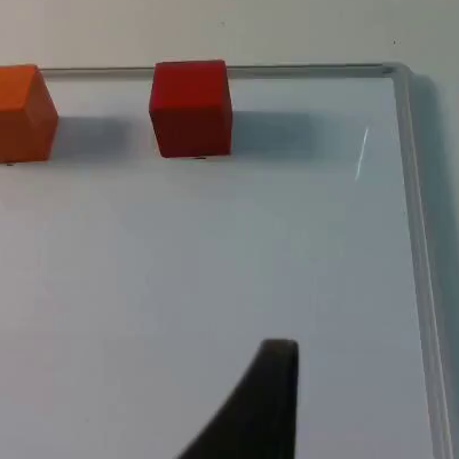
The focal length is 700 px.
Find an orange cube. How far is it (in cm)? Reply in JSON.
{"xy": [7, 113], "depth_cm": 47.4}
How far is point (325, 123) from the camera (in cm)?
54.0
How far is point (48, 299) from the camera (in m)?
0.44
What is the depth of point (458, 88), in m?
0.57
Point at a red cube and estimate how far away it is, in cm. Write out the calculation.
Location: (191, 109)
Edges: (188, 61), (192, 157)
Size in the image = √((192 − 188)² + (157 − 61)²) = 96 px
Real size ≈ 6.9 cm
Distance = focal length × real size / size in the image = 700 × 6.9 / 96 = 50.3 cm
